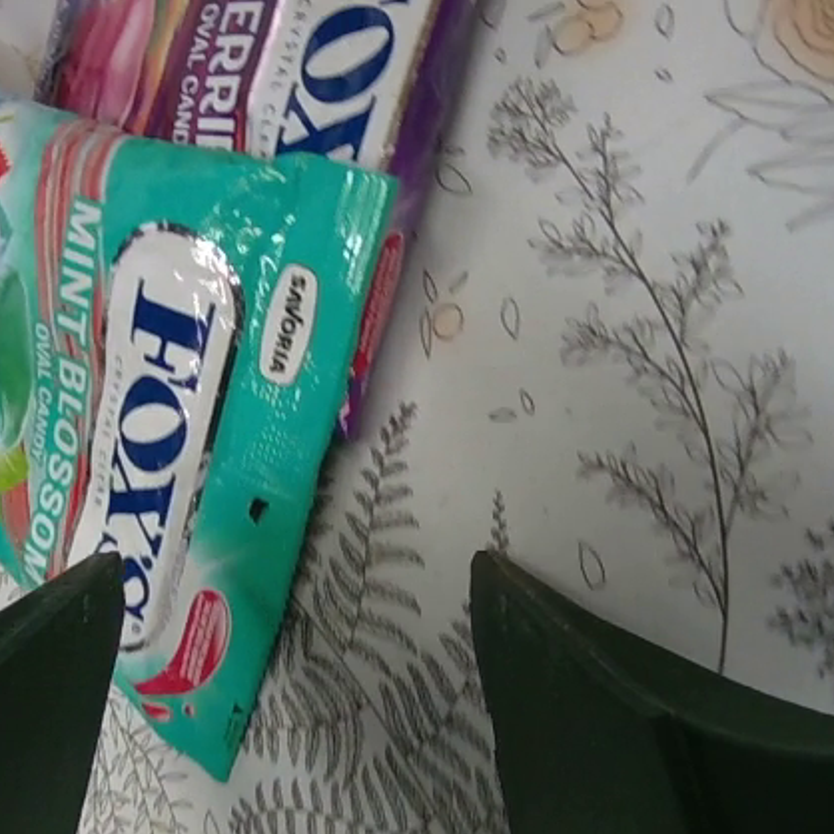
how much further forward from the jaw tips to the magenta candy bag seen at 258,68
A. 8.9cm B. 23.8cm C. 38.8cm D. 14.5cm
A. 8.9cm
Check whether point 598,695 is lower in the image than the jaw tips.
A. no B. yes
B. yes
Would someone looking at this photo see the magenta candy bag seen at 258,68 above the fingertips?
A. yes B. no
A. yes
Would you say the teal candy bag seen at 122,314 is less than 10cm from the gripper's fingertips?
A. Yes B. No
A. Yes
